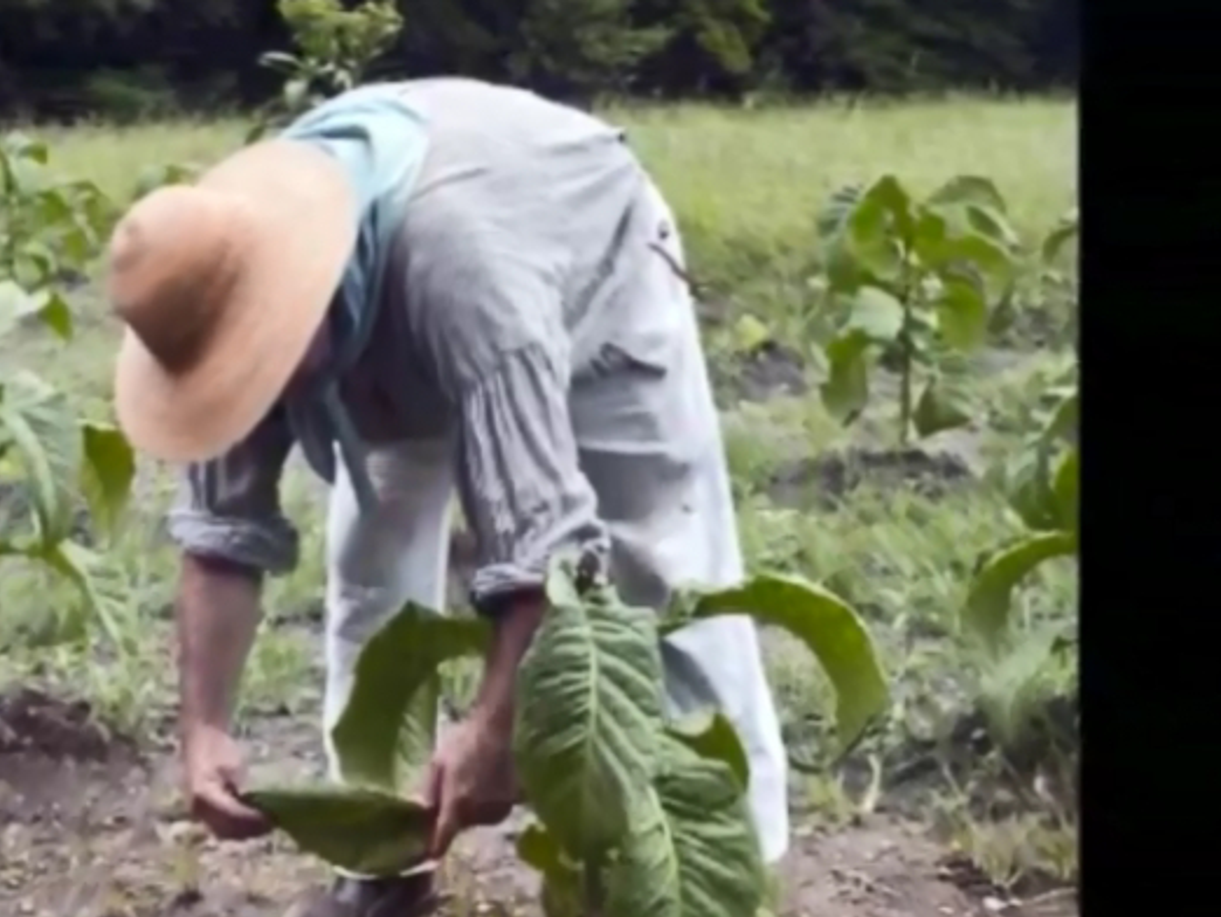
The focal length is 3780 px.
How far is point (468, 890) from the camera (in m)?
4.25
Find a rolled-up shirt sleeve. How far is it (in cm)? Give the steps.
Pixel: (515, 438)
Edge pixels: (494, 279), (532, 588)
Span in pixels = √((532 − 494)² + (588 − 279)²) = 311 px
Real span ≈ 34.6 cm
Depth = focal length × real span ÷ span in pixels = 3780 × 34.6 ÷ 311 = 420.5 cm
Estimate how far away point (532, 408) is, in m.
4.21
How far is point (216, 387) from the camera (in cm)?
423.4
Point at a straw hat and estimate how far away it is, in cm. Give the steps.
Pixel: (225, 293)
Edge pixels: (143, 452), (300, 143)
Span in pixels = √((300 − 143)² + (452 − 143)²) = 347 px
Real span ≈ 38.8 cm
Depth = focal length × real span ÷ span in pixels = 3780 × 38.8 ÷ 347 = 422.7 cm
